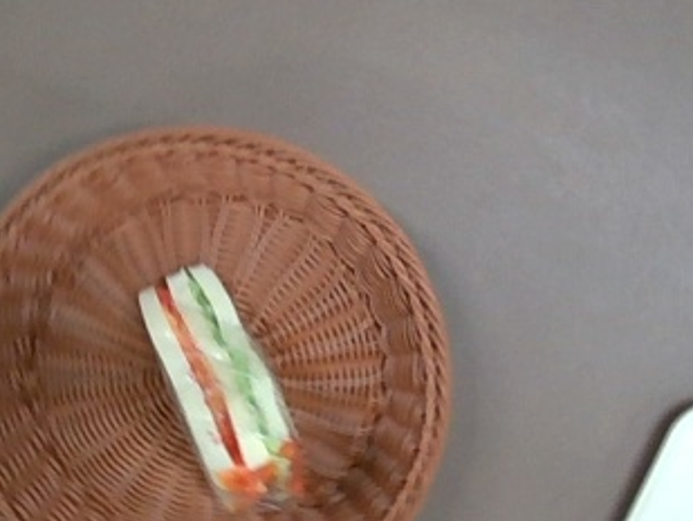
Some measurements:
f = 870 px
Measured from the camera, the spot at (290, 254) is fifty-three centimetres away.
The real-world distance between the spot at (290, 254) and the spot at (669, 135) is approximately twenty-five centimetres.
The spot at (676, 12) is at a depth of fifty-four centimetres.
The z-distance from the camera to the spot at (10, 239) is forty-nine centimetres.
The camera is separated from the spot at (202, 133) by forty-nine centimetres.
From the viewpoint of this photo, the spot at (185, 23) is fifty-four centimetres away.
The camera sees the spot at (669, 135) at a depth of fifty-four centimetres.
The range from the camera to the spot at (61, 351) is fifty-four centimetres.
